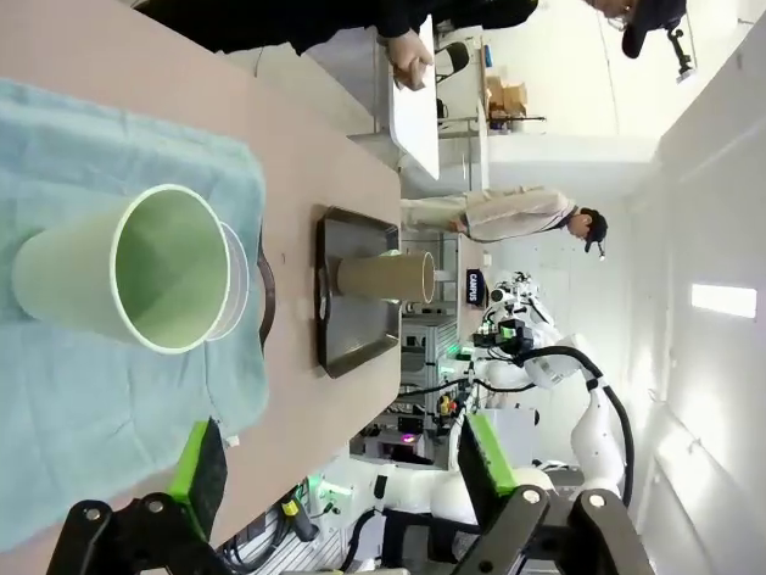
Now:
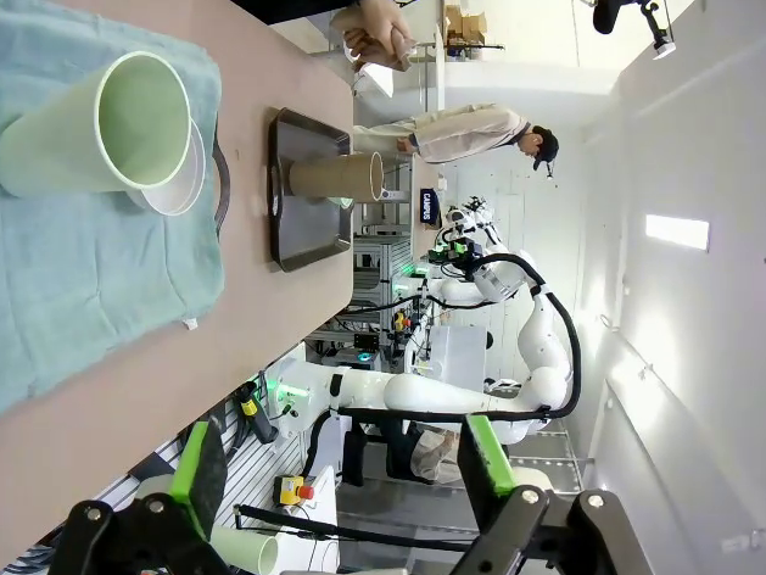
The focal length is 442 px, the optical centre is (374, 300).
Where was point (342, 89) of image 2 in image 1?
[390, 177]
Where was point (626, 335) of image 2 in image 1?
[673, 409]
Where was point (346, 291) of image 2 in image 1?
[393, 389]
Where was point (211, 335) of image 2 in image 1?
[253, 449]
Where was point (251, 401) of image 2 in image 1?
[292, 502]
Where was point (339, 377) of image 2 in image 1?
[384, 478]
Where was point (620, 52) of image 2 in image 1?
[658, 117]
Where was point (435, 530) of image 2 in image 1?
out of view
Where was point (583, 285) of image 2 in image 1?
[630, 359]
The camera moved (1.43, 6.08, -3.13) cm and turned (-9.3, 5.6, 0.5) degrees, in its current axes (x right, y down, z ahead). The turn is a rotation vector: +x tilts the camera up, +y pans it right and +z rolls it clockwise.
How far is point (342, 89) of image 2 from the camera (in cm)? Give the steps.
Same point in image 1: (390, 177)
Lens distortion: too large to triangulate
Depth by eye: about 102.5 cm
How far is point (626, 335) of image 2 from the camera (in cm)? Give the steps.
Same point in image 1: (673, 409)
Lens distortion: too large to triangulate
Depth by eye: about 332.2 cm
